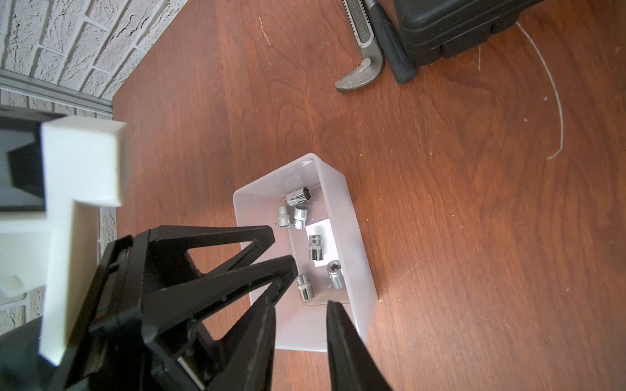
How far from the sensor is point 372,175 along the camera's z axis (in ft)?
0.735

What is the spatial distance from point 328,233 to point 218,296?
0.520 feet

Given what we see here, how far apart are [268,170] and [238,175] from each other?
61 millimetres

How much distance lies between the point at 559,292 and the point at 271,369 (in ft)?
0.661

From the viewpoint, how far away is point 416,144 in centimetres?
20.3

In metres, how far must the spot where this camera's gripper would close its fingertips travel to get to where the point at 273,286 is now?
0.052

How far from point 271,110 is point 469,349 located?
313 millimetres

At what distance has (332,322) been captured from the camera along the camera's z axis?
0.270 ft

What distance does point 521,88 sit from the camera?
16.5 centimetres

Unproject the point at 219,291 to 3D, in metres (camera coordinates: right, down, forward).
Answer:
(-0.040, 0.045, 0.107)

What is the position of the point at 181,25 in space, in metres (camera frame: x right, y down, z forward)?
(-0.244, -0.315, 0.444)

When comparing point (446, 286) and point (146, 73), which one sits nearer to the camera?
point (446, 286)

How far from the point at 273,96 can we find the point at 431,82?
0.623ft

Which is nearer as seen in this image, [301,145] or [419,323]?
[419,323]

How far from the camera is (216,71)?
1.226ft

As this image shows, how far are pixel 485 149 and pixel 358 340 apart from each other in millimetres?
184

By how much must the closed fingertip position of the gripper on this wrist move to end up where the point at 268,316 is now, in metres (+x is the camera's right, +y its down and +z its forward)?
(-0.014, -0.006, -0.011)

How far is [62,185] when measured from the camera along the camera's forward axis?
76 millimetres

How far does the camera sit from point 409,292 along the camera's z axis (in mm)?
203

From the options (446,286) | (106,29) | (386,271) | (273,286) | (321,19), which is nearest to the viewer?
(273,286)

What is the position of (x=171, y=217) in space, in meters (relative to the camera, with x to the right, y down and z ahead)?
(-0.263, 0.048, 0.443)

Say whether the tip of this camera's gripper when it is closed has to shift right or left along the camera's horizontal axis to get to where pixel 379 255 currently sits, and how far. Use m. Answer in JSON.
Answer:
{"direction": "right", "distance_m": 0.076}

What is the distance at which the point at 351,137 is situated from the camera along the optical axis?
0.237m

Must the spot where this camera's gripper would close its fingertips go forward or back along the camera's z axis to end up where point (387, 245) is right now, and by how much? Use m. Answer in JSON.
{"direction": "forward", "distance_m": 0.119}

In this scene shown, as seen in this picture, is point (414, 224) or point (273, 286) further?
point (414, 224)

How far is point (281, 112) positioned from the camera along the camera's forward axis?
11.49 inches

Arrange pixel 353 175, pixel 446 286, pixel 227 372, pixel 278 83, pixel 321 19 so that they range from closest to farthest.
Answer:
1. pixel 227 372
2. pixel 446 286
3. pixel 353 175
4. pixel 321 19
5. pixel 278 83
